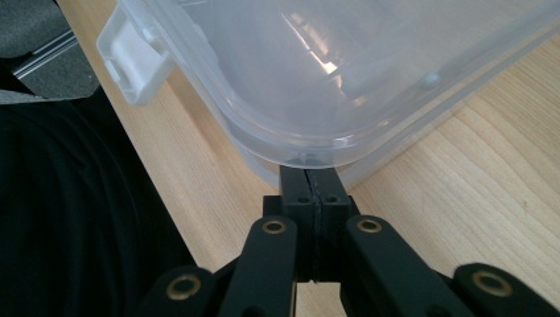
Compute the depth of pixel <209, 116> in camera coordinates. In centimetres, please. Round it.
approximately 26 cm
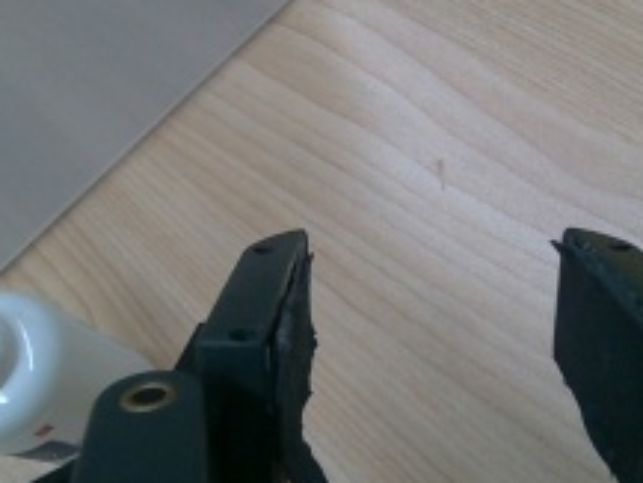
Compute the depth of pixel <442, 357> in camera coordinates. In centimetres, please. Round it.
approximately 16 cm
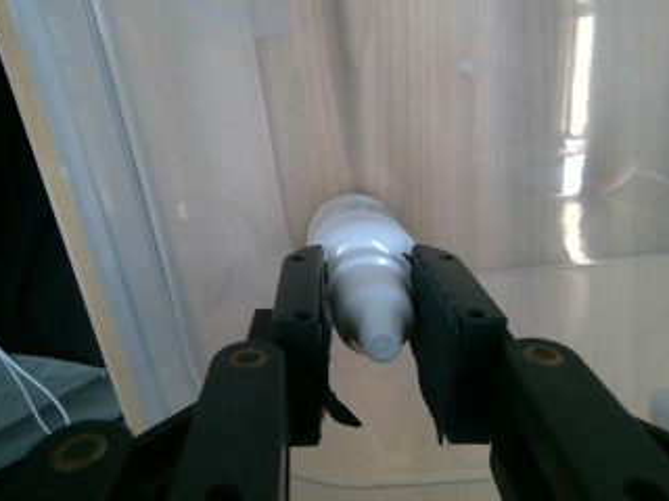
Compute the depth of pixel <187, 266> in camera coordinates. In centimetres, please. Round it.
approximately 18 cm
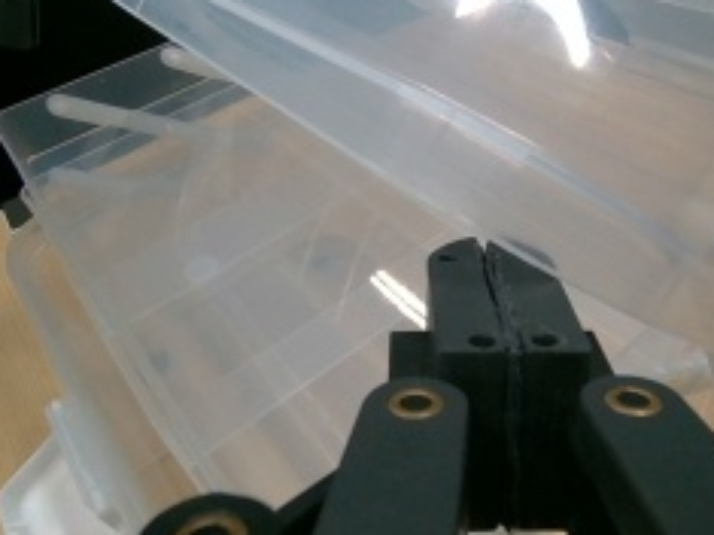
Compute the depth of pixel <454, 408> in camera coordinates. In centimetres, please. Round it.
approximately 7 cm
